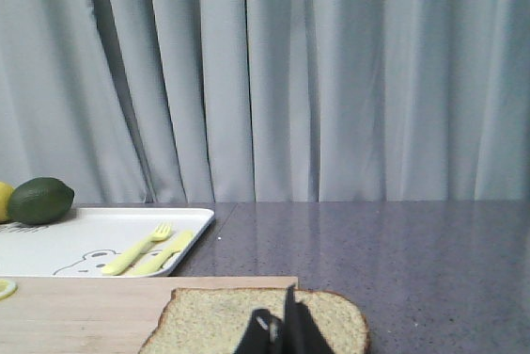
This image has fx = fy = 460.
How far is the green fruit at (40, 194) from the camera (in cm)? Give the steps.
Physical size ≈ 6.6 cm
Opposite edges: (40, 177), (40, 223)
Size in pixels = 223 - 177 = 46 px
Distance from the camera = focal length * physical size / size in pixels = 460 * 6.6 / 46 = 66.0 cm
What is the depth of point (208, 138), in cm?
77.3
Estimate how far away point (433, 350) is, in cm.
33.4
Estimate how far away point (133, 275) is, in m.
0.463
